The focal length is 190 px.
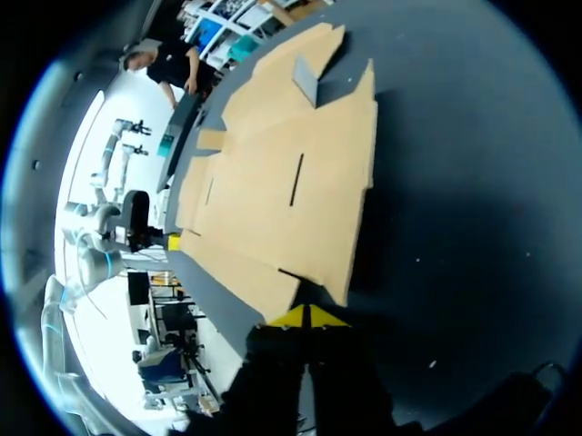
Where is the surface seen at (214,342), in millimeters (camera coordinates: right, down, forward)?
(-1083, 1313, 1825)

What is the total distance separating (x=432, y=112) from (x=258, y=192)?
157mm

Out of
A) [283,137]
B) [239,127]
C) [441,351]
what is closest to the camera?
[441,351]

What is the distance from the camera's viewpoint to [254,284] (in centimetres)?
14.9

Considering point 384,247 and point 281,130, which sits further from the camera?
point 281,130

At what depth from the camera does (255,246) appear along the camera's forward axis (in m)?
0.164

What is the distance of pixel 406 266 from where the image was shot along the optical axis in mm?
83

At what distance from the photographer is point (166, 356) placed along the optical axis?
151.2 centimetres

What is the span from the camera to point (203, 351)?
2.077m

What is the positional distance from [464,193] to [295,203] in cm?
11.0

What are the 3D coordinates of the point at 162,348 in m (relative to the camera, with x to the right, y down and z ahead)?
(-1.936, 1.565, 1.688)

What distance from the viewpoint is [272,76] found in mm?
210

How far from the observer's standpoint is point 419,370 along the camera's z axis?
0.066 m

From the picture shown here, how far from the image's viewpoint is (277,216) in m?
0.149

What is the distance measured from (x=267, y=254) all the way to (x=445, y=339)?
5.33 inches

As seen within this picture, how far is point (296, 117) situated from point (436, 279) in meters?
0.171

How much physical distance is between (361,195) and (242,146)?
205 mm

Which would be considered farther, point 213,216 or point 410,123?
point 213,216

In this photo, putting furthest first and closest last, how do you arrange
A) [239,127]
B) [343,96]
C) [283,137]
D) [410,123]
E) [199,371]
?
[199,371] > [239,127] > [283,137] > [343,96] > [410,123]

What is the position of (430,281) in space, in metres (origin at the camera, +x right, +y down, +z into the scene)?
(0.060, 0.023, 0.074)

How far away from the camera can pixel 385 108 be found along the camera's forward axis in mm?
99

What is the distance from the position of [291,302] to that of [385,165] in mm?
102

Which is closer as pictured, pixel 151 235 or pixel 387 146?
pixel 387 146
